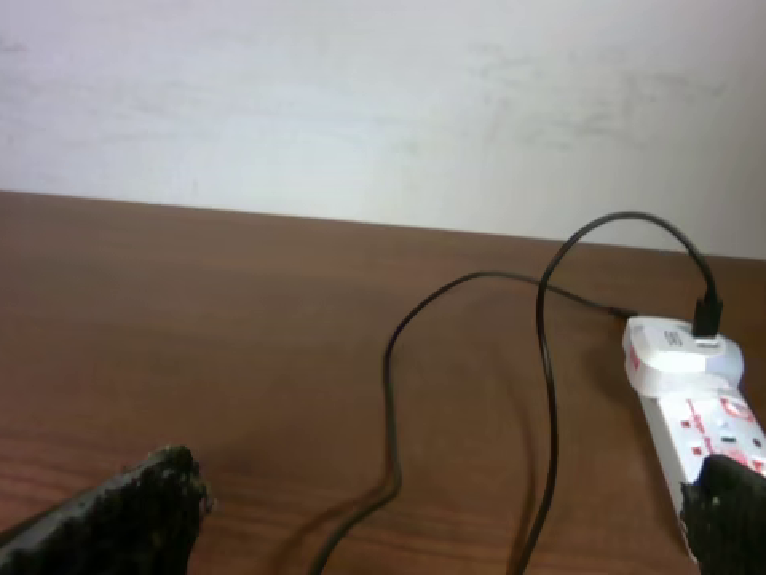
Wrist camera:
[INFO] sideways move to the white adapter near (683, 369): right: 150mm
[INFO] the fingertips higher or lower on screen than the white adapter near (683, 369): lower
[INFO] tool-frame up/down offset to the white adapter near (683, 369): down: 117mm
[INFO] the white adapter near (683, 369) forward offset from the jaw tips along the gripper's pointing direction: 211mm
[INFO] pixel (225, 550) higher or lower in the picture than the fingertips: lower
